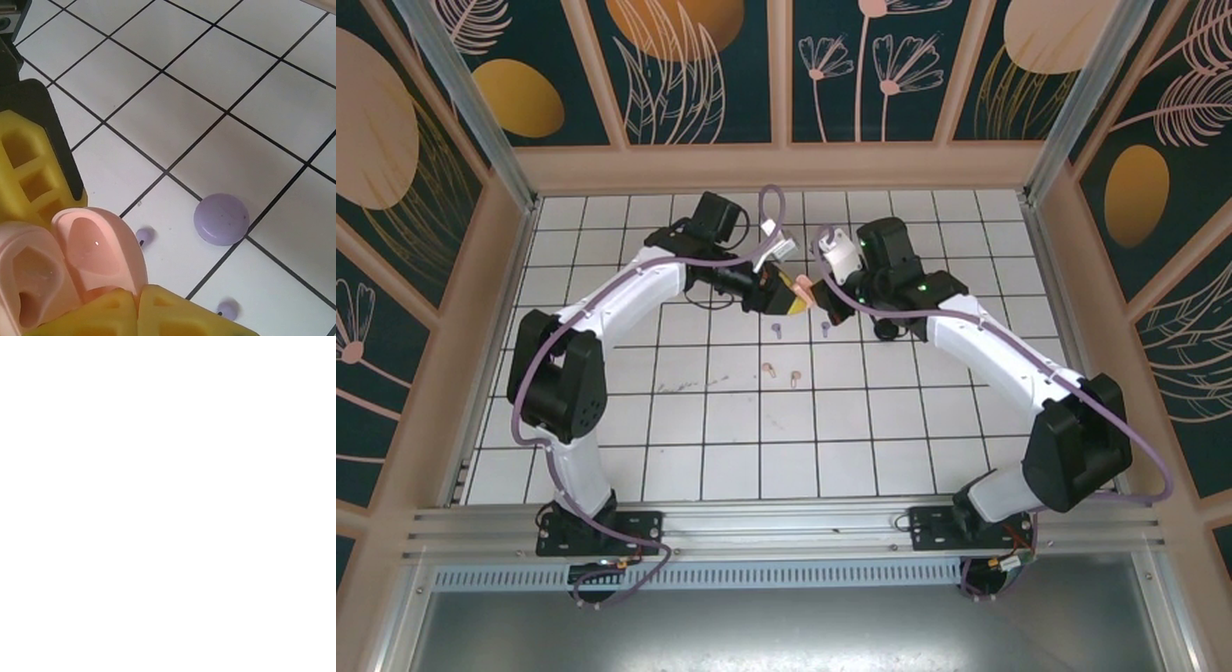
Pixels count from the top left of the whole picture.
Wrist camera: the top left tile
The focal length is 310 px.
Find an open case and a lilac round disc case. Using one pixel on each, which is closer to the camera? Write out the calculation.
Open case: pixel (53, 270), depth: about 8.3 cm
Lilac round disc case: pixel (223, 218), depth: about 27.9 cm
Compare the depths: 8.3 < 27.9
Closer to the camera: open case
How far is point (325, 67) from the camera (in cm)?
35.2
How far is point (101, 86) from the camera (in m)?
0.39
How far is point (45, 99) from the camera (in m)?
0.09
